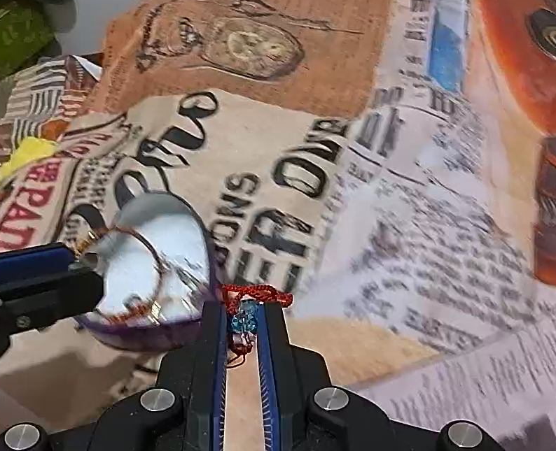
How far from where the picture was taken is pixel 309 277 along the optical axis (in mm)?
269

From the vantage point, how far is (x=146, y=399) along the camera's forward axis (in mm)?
76

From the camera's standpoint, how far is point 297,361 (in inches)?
3.75

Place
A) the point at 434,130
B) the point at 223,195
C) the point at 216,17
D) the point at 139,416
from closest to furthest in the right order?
the point at 139,416 < the point at 223,195 < the point at 434,130 < the point at 216,17

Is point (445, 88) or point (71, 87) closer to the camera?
point (445, 88)

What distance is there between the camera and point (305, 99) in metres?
0.412

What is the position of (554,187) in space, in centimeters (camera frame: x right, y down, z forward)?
(26.2, -3.2, 34.8)

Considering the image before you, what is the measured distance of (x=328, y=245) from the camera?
281 millimetres

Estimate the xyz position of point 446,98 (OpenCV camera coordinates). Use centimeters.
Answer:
(16.6, -12.1, 38.7)

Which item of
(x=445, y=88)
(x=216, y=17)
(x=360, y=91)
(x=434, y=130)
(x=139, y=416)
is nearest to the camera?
(x=139, y=416)

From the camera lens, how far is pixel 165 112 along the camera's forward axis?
0.417 meters

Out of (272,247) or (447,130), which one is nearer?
(272,247)

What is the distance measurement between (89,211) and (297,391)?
0.897ft

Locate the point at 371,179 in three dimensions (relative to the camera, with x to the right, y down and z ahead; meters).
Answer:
(0.072, -0.035, 0.326)

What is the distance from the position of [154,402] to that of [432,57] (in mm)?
550

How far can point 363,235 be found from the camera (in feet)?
0.923

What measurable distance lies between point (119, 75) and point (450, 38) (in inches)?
17.46

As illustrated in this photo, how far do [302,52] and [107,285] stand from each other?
0.390m

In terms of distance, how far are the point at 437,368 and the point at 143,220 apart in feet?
0.674

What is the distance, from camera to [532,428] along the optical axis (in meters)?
0.185

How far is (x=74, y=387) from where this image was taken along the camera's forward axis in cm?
22.6

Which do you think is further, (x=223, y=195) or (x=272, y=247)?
(x=223, y=195)

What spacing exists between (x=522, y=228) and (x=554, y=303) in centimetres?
6.8
